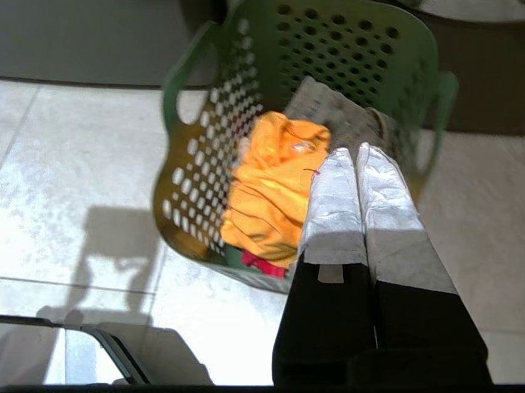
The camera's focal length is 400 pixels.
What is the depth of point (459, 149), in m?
0.79
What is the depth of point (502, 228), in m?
0.73
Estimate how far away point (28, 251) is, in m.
0.65
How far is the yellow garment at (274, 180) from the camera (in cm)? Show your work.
Real size: about 20.6 cm
Endpoints: (252, 253), (294, 120)
Size in the image = sqrt((294 - 252)^2 + (253 - 120)^2) = 139 px
Distance = focal length * real size / size in the image = 400 * 20.6 / 139 = 59.3 cm
